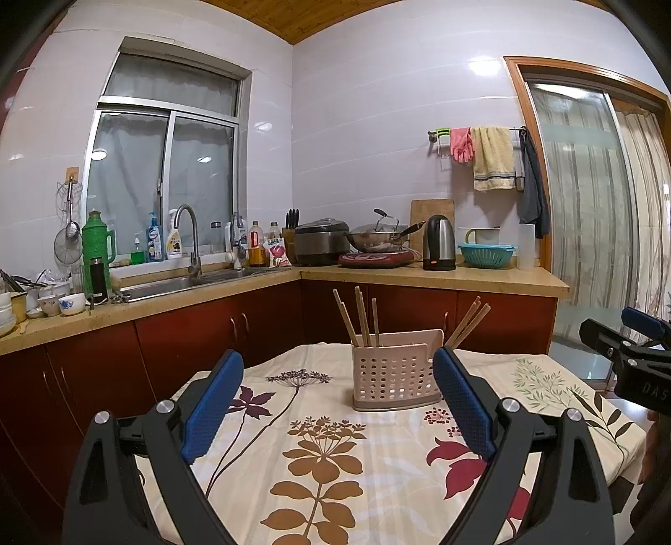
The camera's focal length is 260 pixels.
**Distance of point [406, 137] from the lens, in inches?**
Depth: 53.7 in.

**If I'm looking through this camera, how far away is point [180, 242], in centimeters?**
Around 127.8 cm.

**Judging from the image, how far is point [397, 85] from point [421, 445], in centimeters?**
Best guess: 185.7 cm.

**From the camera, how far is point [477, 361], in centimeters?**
Looks like 62.8 cm.

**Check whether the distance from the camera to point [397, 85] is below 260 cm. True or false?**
true

